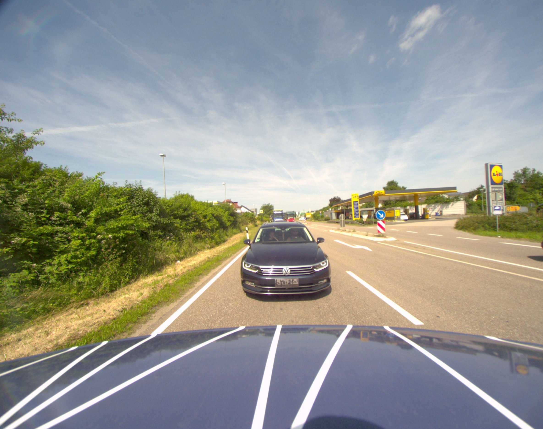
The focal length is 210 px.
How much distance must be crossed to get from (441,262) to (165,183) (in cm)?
2427

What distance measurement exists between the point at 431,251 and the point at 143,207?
46.6 ft

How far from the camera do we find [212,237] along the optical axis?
53.0 feet

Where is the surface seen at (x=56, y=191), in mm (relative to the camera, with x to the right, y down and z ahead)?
(-7145, -741, 7284)

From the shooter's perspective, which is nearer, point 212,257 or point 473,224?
point 212,257

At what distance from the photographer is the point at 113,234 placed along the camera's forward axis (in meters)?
7.24

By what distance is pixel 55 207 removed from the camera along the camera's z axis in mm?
6498

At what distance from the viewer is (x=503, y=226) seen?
1399 centimetres

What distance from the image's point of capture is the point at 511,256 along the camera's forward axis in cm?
737

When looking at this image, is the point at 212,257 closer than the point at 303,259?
No

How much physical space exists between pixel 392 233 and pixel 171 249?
17349 millimetres

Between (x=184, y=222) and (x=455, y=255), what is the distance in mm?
14517

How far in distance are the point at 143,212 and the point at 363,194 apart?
4143 cm

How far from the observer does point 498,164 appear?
1900 centimetres

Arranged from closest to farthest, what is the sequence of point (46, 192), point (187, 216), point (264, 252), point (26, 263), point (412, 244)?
point (264, 252) → point (26, 263) → point (46, 192) → point (412, 244) → point (187, 216)

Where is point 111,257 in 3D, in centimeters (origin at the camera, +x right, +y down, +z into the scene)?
(-514, 140, 687)

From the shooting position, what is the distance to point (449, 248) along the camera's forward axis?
955 centimetres

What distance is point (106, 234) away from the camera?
6980mm

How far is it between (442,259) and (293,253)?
21.1 feet

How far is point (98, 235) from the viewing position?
261 inches

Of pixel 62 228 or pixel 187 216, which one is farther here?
pixel 187 216

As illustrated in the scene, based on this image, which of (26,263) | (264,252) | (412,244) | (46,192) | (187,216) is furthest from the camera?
(187,216)

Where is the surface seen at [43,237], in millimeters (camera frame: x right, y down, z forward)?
(-6009, 624, 5745)
